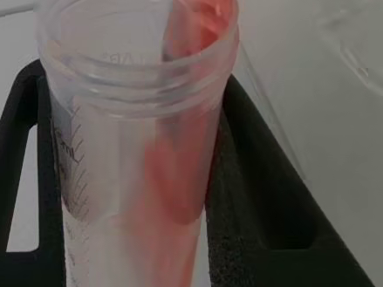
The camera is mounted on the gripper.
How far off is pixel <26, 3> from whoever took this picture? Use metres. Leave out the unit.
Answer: 0.381
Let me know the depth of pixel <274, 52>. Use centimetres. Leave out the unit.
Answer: 39.7
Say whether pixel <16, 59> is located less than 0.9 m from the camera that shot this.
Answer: Yes
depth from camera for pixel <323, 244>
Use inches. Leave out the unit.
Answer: 3.3
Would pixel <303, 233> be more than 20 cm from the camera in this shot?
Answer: No
